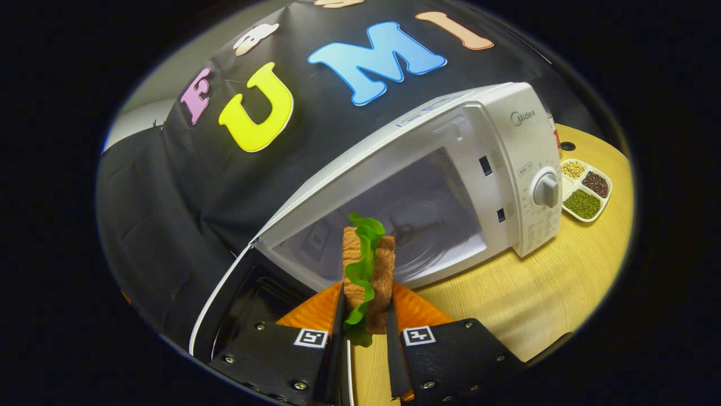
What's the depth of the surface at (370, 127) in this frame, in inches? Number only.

17.3

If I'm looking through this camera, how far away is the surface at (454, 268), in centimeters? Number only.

23.0

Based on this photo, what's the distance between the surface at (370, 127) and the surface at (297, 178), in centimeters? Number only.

27.9

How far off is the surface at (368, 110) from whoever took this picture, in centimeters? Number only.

41.8

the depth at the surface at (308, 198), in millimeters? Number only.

169

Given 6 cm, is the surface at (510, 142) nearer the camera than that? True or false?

False.

